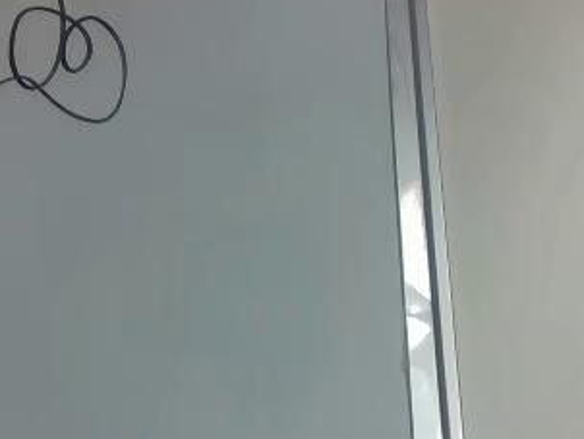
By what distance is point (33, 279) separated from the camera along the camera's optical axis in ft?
1.362

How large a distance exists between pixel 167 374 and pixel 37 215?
8.2 centimetres

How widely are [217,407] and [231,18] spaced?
0.585ft

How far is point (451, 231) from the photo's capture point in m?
0.451

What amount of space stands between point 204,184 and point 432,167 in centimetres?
9.0

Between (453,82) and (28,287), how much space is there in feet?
0.643

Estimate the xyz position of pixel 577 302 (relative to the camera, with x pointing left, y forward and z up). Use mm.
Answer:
(-106, 438, -31)

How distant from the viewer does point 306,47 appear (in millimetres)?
488

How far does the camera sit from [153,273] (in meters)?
0.422

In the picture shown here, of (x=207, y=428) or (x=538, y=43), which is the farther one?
(x=538, y=43)

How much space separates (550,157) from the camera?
0.475 m

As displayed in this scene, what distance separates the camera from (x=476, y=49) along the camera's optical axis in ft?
1.647

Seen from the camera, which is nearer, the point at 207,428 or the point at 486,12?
the point at 207,428

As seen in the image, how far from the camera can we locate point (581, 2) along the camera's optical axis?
523mm

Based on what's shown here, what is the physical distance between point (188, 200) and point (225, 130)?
0.120 ft

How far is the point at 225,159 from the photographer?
45.4cm

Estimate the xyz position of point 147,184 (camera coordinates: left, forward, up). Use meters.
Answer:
(0.055, 0.445, 0.013)

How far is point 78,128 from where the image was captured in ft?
1.497

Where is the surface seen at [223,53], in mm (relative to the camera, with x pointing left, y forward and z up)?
(28, 483, 68)

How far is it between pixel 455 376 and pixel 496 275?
0.048 meters
